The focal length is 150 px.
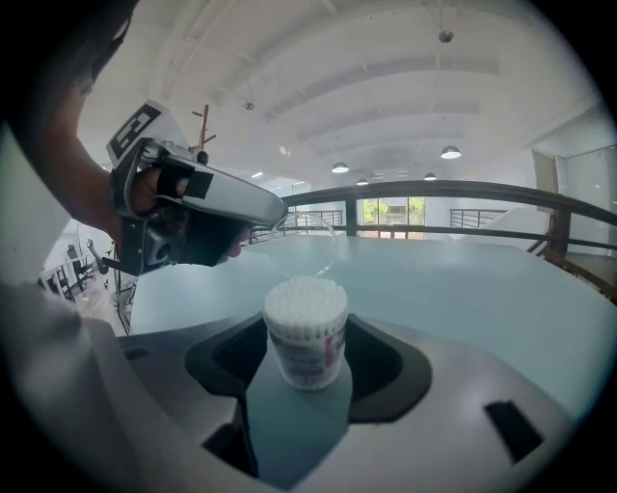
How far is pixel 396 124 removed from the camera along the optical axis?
3103 millimetres

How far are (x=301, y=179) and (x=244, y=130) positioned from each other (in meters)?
2.55

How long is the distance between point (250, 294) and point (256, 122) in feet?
15.03

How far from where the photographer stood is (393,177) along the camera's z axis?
516.8 centimetres

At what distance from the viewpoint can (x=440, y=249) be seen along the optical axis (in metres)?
0.42

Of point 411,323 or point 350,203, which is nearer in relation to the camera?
point 411,323

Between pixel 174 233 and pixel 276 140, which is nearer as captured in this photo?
pixel 174 233

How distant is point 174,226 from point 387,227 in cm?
84.0

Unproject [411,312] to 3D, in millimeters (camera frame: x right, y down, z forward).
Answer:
(146, 98, 172)

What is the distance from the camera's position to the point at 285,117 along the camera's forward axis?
3124 mm

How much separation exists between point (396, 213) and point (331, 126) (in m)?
4.26

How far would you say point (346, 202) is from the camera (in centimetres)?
80.9

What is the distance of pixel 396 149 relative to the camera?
4159 millimetres

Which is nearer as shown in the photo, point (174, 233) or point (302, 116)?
point (174, 233)

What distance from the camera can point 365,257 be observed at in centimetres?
42.0

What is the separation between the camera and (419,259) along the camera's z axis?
35.7cm

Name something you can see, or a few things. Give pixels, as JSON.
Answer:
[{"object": "cotton swab container", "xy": [306, 333]}]

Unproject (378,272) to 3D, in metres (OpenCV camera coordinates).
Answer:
(0.158, 0.066, 0.311)
